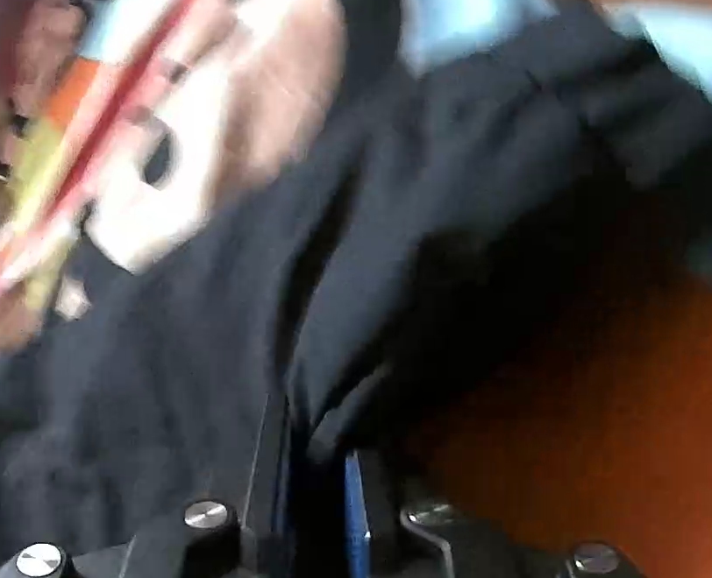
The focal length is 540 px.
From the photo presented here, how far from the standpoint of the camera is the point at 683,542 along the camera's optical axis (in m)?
0.10

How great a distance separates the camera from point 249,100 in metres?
0.22

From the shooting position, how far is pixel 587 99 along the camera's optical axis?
4.49 inches

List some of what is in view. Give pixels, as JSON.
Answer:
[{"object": "jacket", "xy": [409, 223]}]

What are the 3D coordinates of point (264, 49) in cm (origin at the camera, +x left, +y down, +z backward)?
(3.9, -10.7, -22.1)

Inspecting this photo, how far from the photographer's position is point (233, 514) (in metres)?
0.08

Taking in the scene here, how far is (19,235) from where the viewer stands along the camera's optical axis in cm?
34.0

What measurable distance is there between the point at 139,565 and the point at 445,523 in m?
0.05

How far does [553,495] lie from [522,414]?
22 mm

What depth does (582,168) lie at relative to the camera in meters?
0.11

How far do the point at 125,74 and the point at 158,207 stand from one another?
0.18 meters

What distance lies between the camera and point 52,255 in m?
0.28

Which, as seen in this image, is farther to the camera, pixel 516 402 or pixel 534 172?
pixel 516 402

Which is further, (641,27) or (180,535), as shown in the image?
(641,27)

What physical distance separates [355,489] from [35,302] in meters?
0.25

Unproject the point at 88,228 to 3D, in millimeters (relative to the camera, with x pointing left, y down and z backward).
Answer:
(143, -32, -263)

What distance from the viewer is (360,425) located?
0.10 metres

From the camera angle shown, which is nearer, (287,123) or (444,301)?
(444,301)
